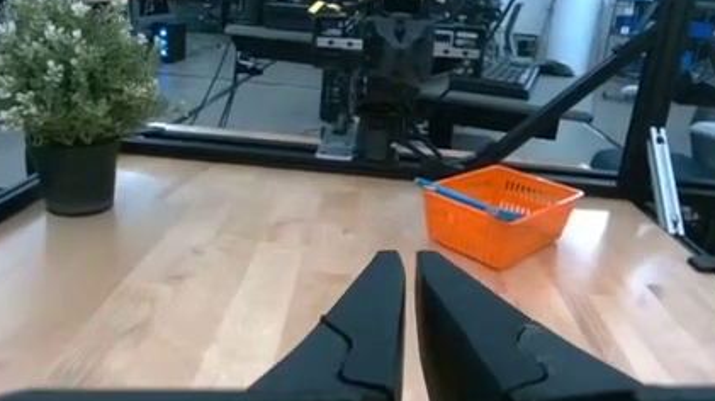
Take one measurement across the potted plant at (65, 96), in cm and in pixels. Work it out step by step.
True size ≈ 14.1 cm
Edge pixels: (21, 130), (144, 36)
Size in pixels = √((144 − 21)² + (130 − 36)²) = 155 px
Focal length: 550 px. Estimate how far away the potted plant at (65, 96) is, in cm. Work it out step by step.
Depth = focal length × true size ÷ size in pixels = 550 × 14.1 ÷ 155 = 50.0 cm
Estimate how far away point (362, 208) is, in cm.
65.2
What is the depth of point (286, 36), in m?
1.17
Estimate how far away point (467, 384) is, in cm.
7.3
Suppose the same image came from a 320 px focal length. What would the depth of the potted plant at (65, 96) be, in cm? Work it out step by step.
Depth = focal length × true size ÷ size in pixels = 320 × 14.1 ÷ 155 = 29.1 cm
